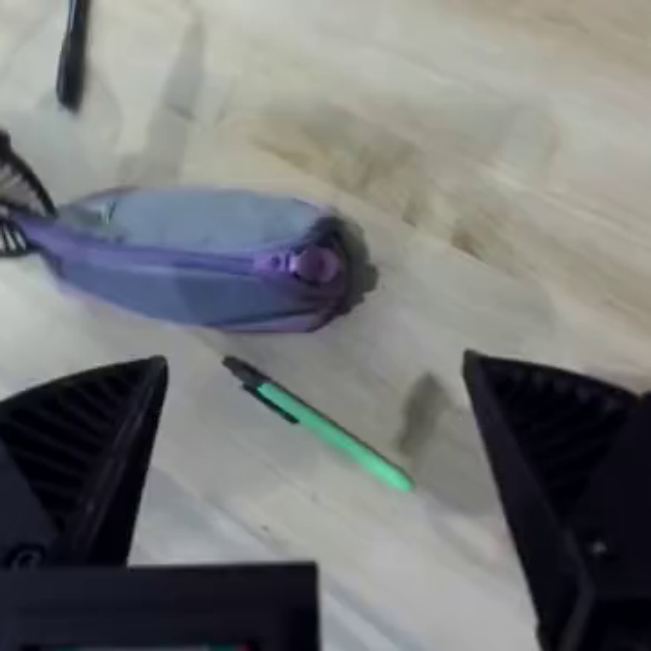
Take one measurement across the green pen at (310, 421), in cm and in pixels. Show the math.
Physical size ≈ 14.6 cm
Edge pixels: (223, 361), (409, 489)
Size in pixels = √((409 − 223)² + (489 − 361)²) = 226 px
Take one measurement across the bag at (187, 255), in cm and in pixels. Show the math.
Physical size ≈ 8.2 cm
Edge pixels: (184, 322), (191, 188)
Size in pixels = √((191 − 184)² + (322 − 188)²) = 134 px
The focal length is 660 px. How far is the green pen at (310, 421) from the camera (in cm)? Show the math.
Distance from the camera = focal length × physical size ÷ size in pixels = 660 × 14.6 ÷ 226 = 42.6 cm
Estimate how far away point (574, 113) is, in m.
0.386
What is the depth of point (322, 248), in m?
0.367
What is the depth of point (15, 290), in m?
0.518
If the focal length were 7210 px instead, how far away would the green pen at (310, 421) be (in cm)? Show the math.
Distance from the camera = focal length × physical size ÷ size in pixels = 7210 × 14.6 ÷ 226 = 465.8 cm
